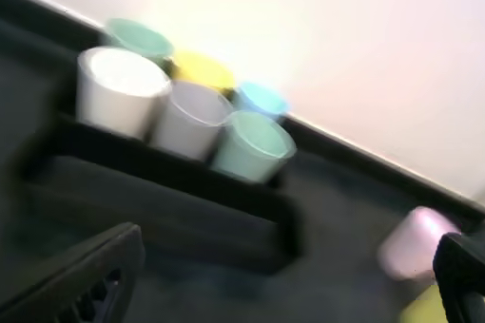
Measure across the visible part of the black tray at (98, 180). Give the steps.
Actual span ≈ 27.8 cm
Opposite edges: (19, 155), (298, 245)
Apparent span = √((298 - 19)² + (245 - 155)²) = 293 px
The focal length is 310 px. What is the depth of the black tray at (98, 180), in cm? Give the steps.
Depth = focal length · actual span / apparent span = 310 · 27.8 / 293 = 29.4 cm
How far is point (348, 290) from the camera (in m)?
0.38
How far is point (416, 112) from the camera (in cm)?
59.0
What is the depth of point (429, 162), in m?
0.68
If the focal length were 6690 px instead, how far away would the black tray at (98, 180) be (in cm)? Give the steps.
Depth = focal length · actual span / apparent span = 6690 · 27.8 / 293 = 634.8 cm
